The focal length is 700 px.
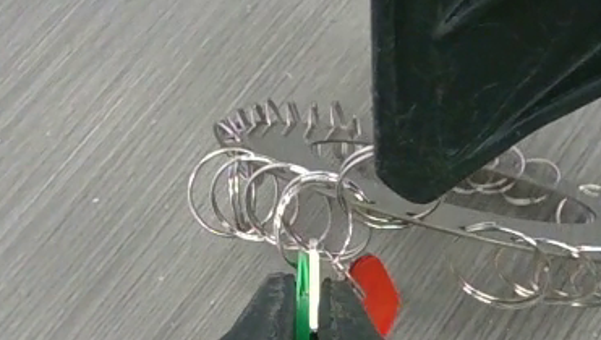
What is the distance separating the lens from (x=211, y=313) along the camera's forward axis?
27.3 cm

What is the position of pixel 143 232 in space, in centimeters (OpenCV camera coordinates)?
(-6.7, 2.7, 29.9)

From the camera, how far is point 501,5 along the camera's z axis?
105 millimetres

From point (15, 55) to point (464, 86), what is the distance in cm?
31.2

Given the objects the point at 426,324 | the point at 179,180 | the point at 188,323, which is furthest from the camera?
the point at 179,180

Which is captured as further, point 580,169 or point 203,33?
point 203,33

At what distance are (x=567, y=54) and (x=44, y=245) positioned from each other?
0.257 metres

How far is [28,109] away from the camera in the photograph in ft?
1.146

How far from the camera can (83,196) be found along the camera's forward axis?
31.5 cm

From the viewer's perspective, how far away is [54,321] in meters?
0.288

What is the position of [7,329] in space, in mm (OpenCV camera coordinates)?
(-123, 67, 292)

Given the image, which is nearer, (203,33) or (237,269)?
(237,269)

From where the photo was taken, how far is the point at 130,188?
311 mm

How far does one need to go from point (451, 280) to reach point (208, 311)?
9.5 cm

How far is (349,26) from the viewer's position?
1.066 ft

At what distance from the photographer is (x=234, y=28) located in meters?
0.341

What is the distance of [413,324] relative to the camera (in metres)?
0.252

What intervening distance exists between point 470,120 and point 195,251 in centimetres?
18.9

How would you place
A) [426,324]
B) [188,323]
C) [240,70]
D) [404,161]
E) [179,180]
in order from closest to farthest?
[404,161], [426,324], [188,323], [179,180], [240,70]

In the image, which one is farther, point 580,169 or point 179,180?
point 179,180

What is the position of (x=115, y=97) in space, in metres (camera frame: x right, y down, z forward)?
(-0.088, -0.034, 0.338)

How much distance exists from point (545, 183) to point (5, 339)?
8.94 inches

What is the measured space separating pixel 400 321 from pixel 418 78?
6.16 inches
